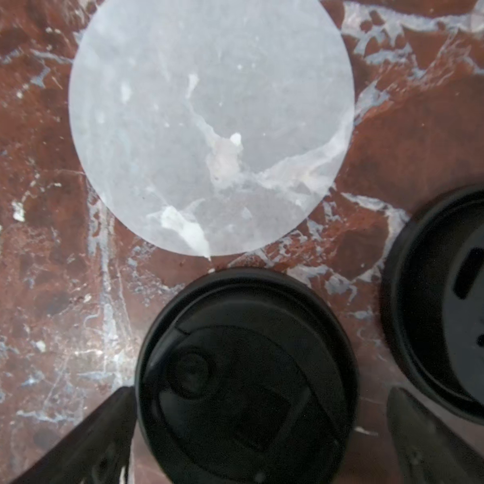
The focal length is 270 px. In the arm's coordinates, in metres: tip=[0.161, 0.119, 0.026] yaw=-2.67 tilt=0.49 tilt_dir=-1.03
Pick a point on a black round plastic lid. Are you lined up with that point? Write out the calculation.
Black round plastic lid: at (245, 369)
Where the gripper would land: (261, 393)
Gap right in the picture ~ -0.006 m
Gap up in the picture ~ 0.008 m
Picture right, in the arm's axes = (cos(yaw), sin(yaw)) = (cos(-2.67), sin(-2.67)) = (-0.891, -0.454)
Picture up, in the arm's axes = (-sin(yaw), cos(yaw)) = (0.454, -0.891)
Move = gap right * picture right + gap up * picture up = -0.006 * (-0.891, -0.454) + 0.008 * (0.454, -0.891) = (0.009, -0.004) m
New position = tip + move = (0.161, 0.119) + (0.009, -0.004) = (0.170, 0.115) m
Length of the move = sqrt(0.009**2 + (-0.004)**2) = 0.010 m
Lined up (within 0.02 m)? 0.010 < 0.02, so yes
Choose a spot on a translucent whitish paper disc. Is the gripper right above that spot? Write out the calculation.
Translucent whitish paper disc: at (212, 126)
Where the gripper would land: (261, 393)
Gap right in the picture ~ -0.022 m
Gap up in the picture ~ 0.098 m
Picture right, in the arm's axes = (cos(yaw), sin(yaw)) = (cos(-2.67), sin(-2.67)) = (-0.891, -0.454)
Picture up, in the arm's axes = (-sin(yaw), cos(yaw)) = (0.454, -0.891)
Move = gap right * picture right + gap up * picture up = -0.022 * (-0.891, -0.454) + 0.098 * (0.454, -0.891) = (0.064, -0.077) m
New position = tip + move = (0.161, 0.119) + (0.064, -0.077) = (0.225, 0.042) m
Length of the move = sqrt(0.064**2 + (-0.077)**2) = 0.100 m
Lined up (within 0.02 m)? 0.100 >= 0.02, so no
